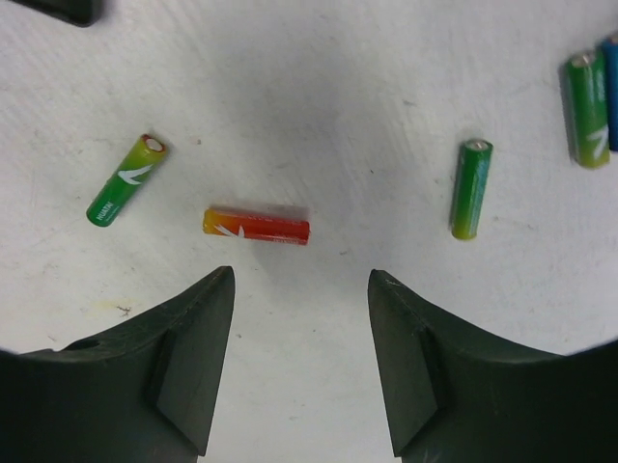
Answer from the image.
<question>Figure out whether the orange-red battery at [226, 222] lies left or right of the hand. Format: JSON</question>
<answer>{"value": "left"}</answer>
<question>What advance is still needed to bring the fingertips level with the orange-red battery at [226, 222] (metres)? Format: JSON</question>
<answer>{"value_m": 0.020}</answer>
